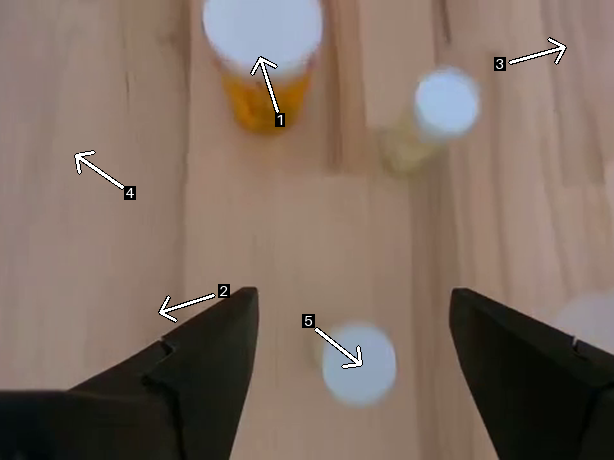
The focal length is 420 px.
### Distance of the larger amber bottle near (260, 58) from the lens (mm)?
153

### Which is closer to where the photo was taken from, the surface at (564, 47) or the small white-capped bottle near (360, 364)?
small white-capped bottle near (360, 364)

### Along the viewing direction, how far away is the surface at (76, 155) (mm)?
208

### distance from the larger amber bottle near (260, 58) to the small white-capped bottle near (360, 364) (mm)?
115

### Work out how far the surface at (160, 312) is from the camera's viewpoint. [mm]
198

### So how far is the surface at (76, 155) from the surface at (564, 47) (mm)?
280

